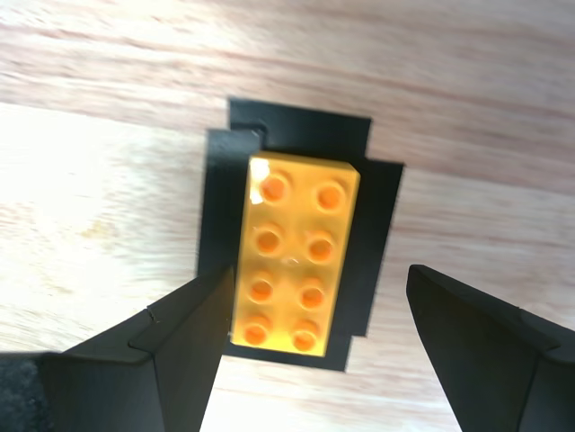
Prompt: how far away is the surface at column 66, row 31 from the surface at column 350, row 297
(Unit: centimetres) Leave out the unit.
Response: 13.9

Prompt: Say the depth of the surface at column 534, row 62. (Unit: centimetres) Leave out the unit.
Response: 11.8

Prompt: Estimate, in the real 3D scene, the distance from the brick @ column 292, row 253 to the surface at column 552, row 273. (Unit: centimetres) Leave out the unit.
Response: 10.6

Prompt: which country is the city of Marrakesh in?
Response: Morocco

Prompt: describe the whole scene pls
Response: An orange toy brick with two rows of four studs lies on flat black strips, on a light wood-grain surface. Two black gripper fingers reach in from the bottom corners, one on either side of the brick. The view is from above and slightly blurry.

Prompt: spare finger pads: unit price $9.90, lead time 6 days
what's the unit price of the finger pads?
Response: $9.90

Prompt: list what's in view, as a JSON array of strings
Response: ["orange toy brick with studs", "flat black strips under the brick", "two black gripper fingers", "wood-grain surface"]

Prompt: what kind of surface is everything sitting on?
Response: light wood-grain surface

Prompt: Tell me how far into the scene the brick @ column 292, row 253 sits, measured from the camera. (Unit: centimetres) Leave out the unit.
Response: 11.2

